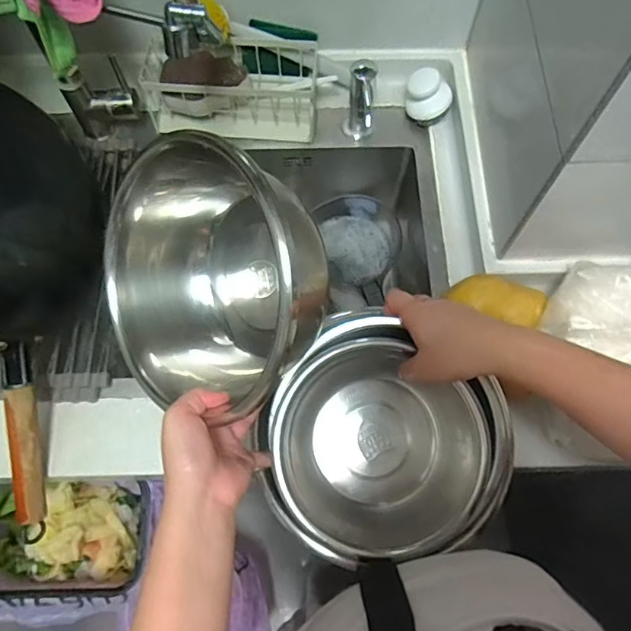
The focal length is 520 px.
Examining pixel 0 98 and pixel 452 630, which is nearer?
pixel 452 630

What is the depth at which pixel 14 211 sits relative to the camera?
51.4 centimetres

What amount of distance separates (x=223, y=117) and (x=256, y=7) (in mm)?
180

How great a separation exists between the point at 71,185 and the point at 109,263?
6.87 inches

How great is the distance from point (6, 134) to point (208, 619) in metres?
0.500

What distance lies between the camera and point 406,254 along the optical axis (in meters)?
0.840

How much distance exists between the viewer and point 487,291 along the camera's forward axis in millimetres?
615

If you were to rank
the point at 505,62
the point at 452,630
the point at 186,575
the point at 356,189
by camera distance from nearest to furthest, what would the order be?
the point at 452,630 < the point at 186,575 < the point at 505,62 < the point at 356,189

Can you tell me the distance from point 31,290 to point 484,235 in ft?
1.710

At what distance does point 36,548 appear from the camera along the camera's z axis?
27.78 inches

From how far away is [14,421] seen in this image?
1.783 ft

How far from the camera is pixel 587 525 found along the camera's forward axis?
0.901 meters

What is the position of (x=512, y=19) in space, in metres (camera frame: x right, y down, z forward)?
(0.259, -0.388, 0.679)

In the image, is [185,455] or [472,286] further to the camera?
[472,286]

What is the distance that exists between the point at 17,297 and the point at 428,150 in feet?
1.853

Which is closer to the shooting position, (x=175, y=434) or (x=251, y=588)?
(x=175, y=434)

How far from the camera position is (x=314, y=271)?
1.410 ft

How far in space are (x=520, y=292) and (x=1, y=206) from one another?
558mm

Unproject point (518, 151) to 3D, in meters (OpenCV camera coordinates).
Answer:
(0.294, -0.237, 0.749)

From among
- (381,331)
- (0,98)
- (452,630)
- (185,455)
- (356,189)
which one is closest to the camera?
(452,630)

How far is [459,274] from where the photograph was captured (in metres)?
0.677

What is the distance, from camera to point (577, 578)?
901mm

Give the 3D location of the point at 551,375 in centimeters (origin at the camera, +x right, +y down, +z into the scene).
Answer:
(17.0, 4.3, 37.4)
